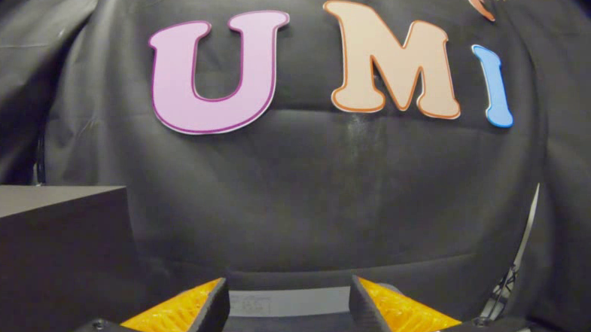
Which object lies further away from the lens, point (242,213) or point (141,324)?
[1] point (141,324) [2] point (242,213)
2
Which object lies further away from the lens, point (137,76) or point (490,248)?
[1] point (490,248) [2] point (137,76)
1
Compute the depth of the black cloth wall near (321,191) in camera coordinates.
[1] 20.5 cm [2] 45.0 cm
2
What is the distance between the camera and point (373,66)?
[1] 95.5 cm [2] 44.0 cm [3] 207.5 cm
2
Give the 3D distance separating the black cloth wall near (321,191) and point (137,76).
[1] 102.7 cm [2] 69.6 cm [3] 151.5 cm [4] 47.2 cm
4
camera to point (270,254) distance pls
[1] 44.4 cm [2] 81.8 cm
1
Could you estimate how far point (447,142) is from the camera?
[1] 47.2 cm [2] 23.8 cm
1
